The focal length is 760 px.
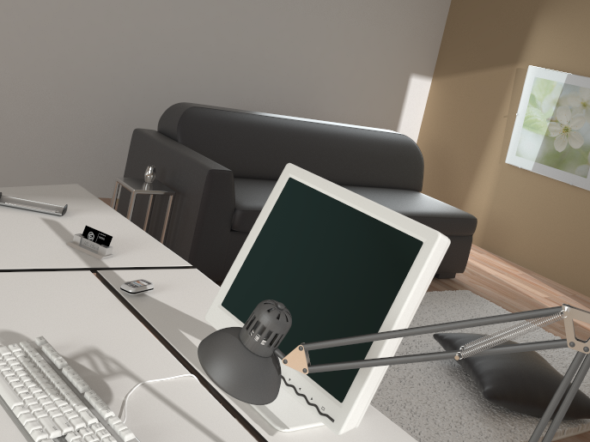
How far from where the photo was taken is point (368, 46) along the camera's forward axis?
6245mm

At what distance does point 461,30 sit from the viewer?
6548mm

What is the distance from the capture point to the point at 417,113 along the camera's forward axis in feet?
22.5

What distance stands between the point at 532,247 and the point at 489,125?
107 centimetres

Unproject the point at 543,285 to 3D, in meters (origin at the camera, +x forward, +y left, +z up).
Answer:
(5.67, -1.83, -0.47)

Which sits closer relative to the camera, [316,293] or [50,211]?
[316,293]

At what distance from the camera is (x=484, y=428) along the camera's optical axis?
317cm

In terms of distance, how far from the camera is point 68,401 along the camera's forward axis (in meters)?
1.35

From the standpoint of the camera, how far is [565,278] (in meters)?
5.78

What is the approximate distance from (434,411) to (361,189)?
2.13m

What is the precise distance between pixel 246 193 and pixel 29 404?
116 inches

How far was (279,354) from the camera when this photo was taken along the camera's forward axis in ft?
3.75

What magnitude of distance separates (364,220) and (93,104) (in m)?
3.92

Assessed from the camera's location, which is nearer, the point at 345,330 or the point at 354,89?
the point at 345,330

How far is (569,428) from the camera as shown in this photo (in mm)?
3351

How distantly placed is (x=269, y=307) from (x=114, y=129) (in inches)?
168

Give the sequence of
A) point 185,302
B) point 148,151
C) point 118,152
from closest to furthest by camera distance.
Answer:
point 185,302, point 148,151, point 118,152

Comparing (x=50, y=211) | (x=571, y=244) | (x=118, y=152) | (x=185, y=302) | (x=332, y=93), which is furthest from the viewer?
(x=332, y=93)

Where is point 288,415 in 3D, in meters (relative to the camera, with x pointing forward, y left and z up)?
(1.50, 0.01, -0.36)

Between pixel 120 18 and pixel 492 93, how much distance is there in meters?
3.16

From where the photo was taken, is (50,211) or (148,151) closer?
(50,211)

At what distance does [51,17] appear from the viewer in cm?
464

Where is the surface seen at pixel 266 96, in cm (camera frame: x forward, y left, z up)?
(580, 22, 96)
